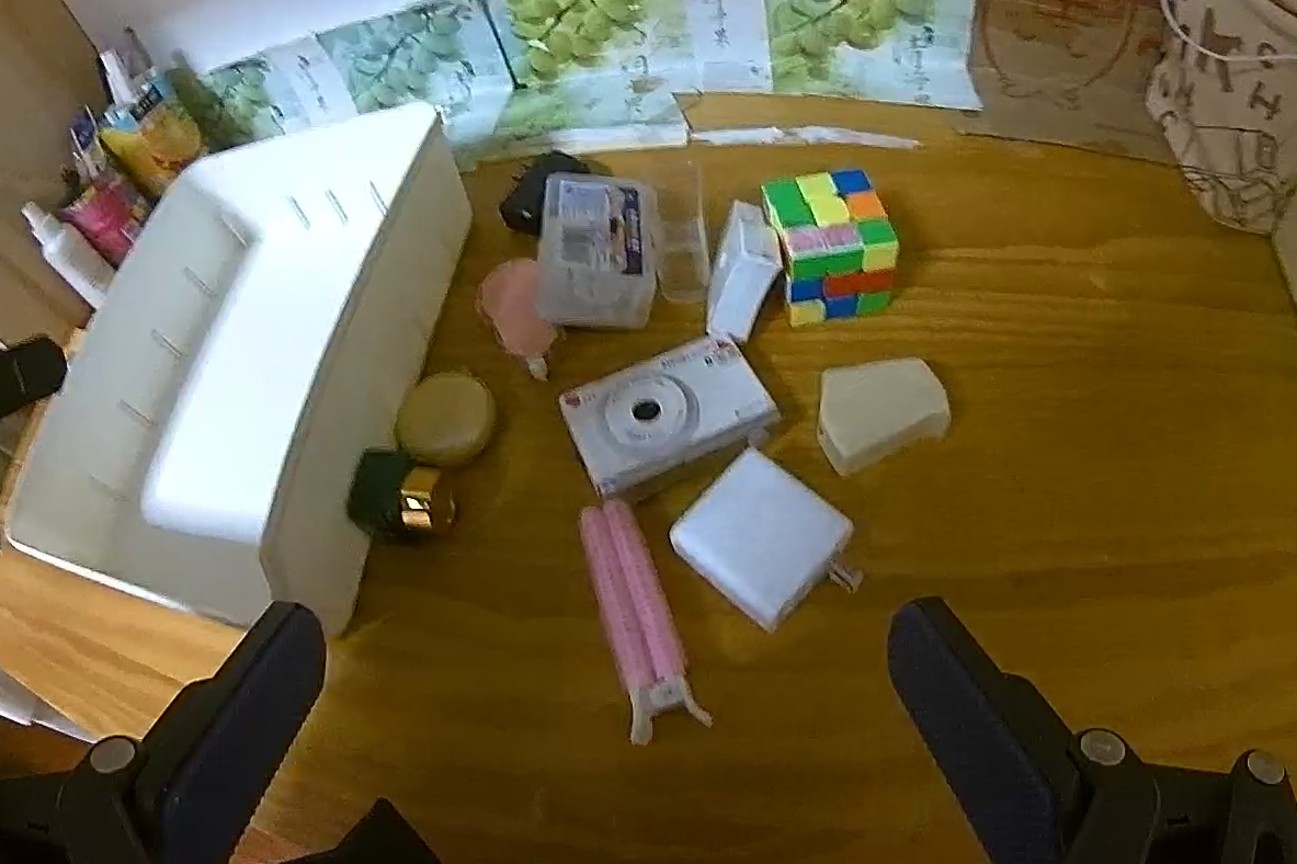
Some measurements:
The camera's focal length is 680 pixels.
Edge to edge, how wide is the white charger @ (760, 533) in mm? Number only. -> 59
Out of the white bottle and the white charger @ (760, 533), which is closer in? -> white charger
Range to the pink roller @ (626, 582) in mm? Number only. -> 281
